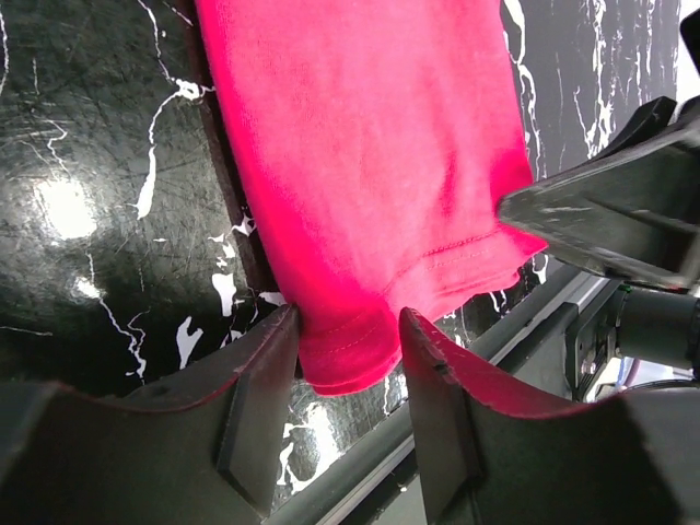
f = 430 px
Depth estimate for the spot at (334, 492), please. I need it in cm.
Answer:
19.2 centimetres.
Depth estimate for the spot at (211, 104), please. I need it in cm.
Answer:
12.6 centimetres.
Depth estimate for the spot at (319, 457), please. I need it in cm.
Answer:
17.1 centimetres.
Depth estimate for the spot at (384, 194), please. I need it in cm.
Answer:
16.8 centimetres.
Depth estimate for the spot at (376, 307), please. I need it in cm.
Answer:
16.1 centimetres.
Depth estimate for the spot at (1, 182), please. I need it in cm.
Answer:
9.5 centimetres.
